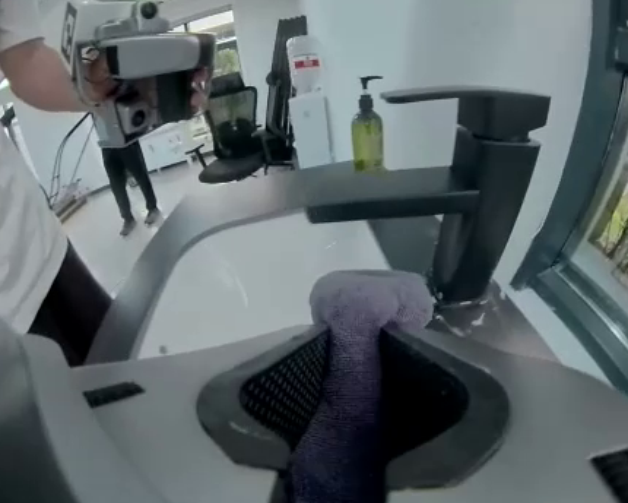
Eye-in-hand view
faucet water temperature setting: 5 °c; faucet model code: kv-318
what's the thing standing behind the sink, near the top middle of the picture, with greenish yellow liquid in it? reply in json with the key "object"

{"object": "pump bottle"}

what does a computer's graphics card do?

it handles the work of drawing images and video for the screen.

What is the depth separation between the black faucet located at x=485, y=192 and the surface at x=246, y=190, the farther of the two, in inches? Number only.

14.4

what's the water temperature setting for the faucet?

5 °c

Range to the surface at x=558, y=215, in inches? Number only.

12.0

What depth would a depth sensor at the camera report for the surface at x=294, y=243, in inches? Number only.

13.0

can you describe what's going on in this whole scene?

a gripper is holding a purple cloth next to a white sink with a dark surround and a black faucet. someone in a white shirt stands on the left near a handheld device, and another person's legs show farther back. there's also a black office chair in the background and a window on the right.

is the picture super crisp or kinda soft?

it's kinda soft, with fine details looking a bit blurry.

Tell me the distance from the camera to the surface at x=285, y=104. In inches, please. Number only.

77.8

